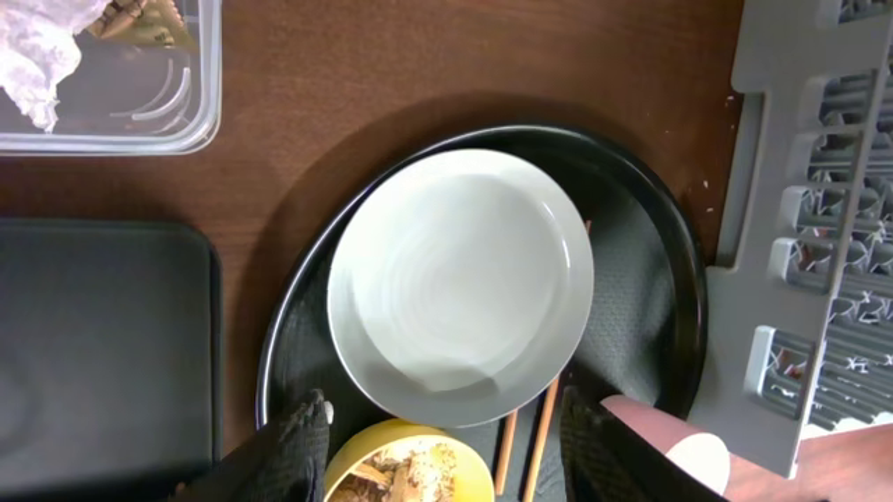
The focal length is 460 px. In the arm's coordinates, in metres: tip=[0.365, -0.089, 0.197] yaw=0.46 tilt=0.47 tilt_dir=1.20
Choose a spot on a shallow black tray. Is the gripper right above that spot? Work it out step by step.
Shallow black tray: at (639, 353)
Going straight down, the gripper lands at: (335, 265)
Gap right in the picture ≈ 0.262 m
Gap up in the picture ≈ -0.097 m
Picture right, in the arm's axes = (cos(yaw), sin(yaw)) = (cos(0.46), sin(0.46)) = (0.896, 0.444)
Picture up, in the arm's axes = (-sin(yaw), cos(yaw)) = (-0.444, 0.896)
Move = gap right · picture right + gap up · picture up = 0.262 · (0.896, 0.444) + (-0.097) · (-0.444, 0.896) = (0.278, 0.029) m
New position = tip + move = (0.365, -0.089) + (0.278, 0.029) = (0.643, -0.060) m
Distance to move = √(0.278² + 0.029²) = 0.280 m
Lined up (within 0.02 m)? 0.280 ≥ 0.02, so no
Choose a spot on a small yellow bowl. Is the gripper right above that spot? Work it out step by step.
Small yellow bowl: at (395, 431)
Going straight down, the gripper lands at: (335, 265)
Gap right in the picture ≈ 0.035 m
Gap up in the picture ≈ -0.112 m
Picture right, in the arm's axes = (cos(yaw), sin(yaw)) = (cos(0.46), sin(0.46)) = (0.896, 0.444)
Picture up, in the arm's axes = (-sin(yaw), cos(yaw)) = (-0.444, 0.896)
Move = gap right · picture right + gap up · picture up = 0.035 · (0.896, 0.444) + (-0.112) · (-0.444, 0.896) = (0.081, -0.085) m
New position = tip + move = (0.365, -0.089) + (0.081, -0.085) = (0.446, -0.174) m
Distance to move = √(0.081² + (-0.085)²) = 0.117 m
Lined up (within 0.02 m)? 0.117 ≥ 0.02, so no
